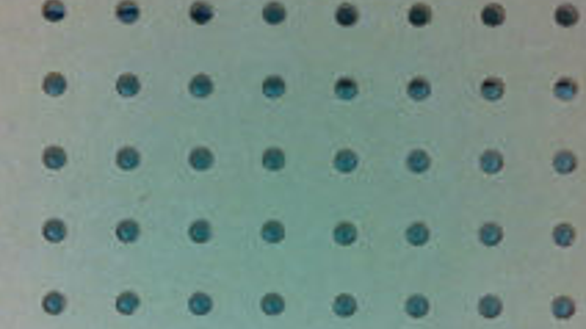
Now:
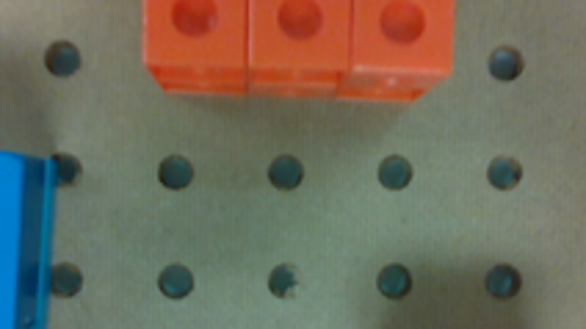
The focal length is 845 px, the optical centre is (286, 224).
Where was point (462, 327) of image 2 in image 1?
out of view
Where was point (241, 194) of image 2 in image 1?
out of view
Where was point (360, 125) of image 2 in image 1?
out of view
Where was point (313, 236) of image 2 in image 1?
out of view
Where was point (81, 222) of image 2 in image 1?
out of view
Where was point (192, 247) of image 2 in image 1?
out of view
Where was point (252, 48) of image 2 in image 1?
out of view
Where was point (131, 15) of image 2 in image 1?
out of view
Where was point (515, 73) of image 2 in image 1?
out of view
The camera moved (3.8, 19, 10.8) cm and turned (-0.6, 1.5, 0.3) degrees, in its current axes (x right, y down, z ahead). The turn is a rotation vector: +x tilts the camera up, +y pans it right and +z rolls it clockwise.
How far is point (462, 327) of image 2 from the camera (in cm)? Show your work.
Same point in image 1: out of view, so can't triangulate
Depth ≈ 19.8 cm
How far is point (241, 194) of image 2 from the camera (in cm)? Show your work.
Same point in image 1: out of view, so can't triangulate
Depth ≈ 19.5 cm
